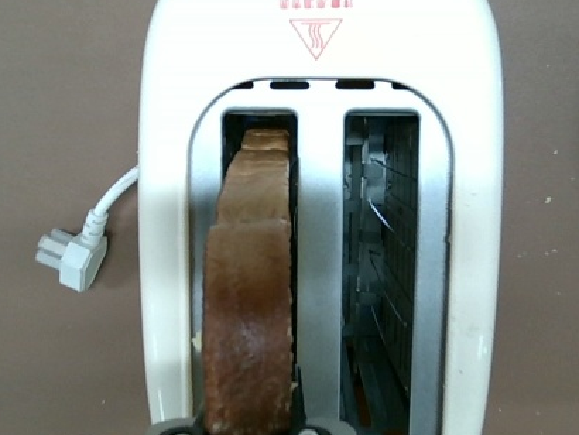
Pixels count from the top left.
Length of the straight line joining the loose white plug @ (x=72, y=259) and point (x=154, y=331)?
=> 15.7 centimeters
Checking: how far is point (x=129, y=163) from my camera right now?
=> 34.4 centimeters
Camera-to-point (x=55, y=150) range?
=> 34.4 centimeters
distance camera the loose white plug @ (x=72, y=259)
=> 32.9 centimeters
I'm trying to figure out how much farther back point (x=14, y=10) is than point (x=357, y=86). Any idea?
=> 14.8 centimeters
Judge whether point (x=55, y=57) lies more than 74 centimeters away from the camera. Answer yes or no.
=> No
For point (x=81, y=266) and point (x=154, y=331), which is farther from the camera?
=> Point (x=81, y=266)
